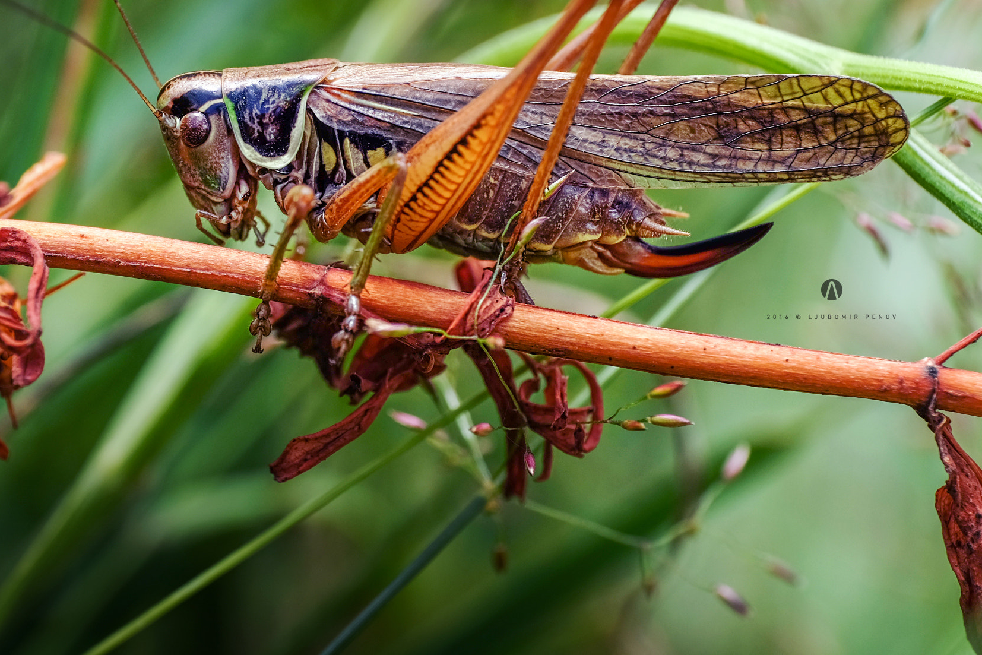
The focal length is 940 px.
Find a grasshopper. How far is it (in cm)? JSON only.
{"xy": [510, 148], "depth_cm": 3.6}
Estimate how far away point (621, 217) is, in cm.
3.5
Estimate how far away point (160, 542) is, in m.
0.045
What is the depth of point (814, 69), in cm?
3.1
